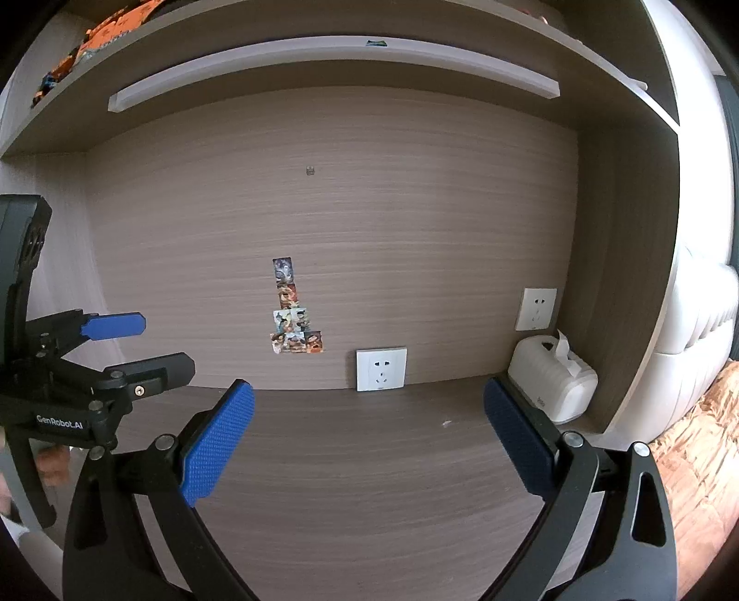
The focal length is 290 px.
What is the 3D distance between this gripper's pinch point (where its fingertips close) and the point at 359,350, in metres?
0.341

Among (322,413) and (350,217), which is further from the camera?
(322,413)

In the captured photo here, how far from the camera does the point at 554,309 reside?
47.7 cm

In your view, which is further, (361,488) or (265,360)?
(265,360)

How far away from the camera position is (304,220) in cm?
38.1

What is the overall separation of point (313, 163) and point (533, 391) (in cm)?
50.7

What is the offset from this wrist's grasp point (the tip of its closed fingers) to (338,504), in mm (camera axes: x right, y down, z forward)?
(-37, 209, 155)

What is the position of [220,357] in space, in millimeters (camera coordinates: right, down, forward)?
(-264, 95, 454)

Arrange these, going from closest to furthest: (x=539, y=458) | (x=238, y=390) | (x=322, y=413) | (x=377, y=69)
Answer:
(x=539, y=458), (x=238, y=390), (x=377, y=69), (x=322, y=413)

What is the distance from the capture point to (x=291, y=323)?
44.2cm

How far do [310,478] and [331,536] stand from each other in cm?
9.2

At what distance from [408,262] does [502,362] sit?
292 mm

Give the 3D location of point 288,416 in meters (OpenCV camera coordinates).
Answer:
(-0.131, 0.185, 0.430)

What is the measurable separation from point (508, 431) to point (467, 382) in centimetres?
45.7

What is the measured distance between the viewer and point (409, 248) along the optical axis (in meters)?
0.412

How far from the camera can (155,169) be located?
31.6 centimetres

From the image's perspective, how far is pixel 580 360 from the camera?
389 millimetres

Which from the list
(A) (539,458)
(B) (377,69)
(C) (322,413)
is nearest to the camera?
(A) (539,458)

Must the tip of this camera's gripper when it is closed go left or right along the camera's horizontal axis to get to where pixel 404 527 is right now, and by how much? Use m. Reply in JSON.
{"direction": "right", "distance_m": 0.042}

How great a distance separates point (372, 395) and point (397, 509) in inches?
8.84

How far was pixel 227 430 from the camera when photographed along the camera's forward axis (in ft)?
0.275

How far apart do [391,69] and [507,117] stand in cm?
21.7

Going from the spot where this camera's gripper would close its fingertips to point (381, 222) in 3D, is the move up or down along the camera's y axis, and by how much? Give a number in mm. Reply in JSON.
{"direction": "up", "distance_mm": 153}

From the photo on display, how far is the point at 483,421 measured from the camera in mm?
412

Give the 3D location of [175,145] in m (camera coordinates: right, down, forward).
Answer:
(-0.292, -0.241, 0.308)

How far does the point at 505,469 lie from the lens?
1.037 ft

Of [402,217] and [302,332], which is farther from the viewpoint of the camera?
[302,332]
